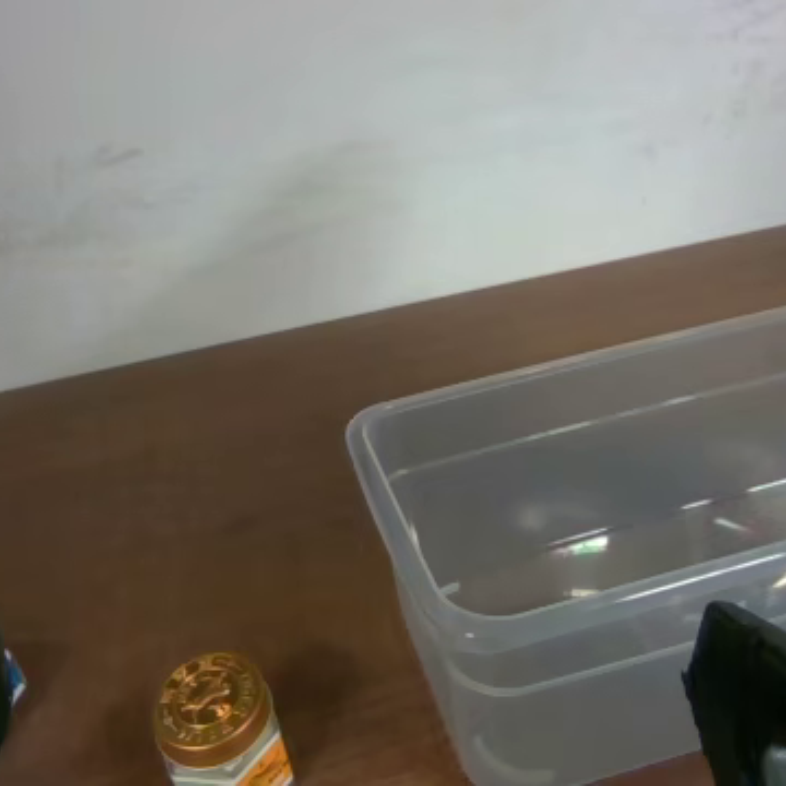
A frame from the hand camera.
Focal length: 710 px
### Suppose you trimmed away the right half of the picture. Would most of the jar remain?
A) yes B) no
A

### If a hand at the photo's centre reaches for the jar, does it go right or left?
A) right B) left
B

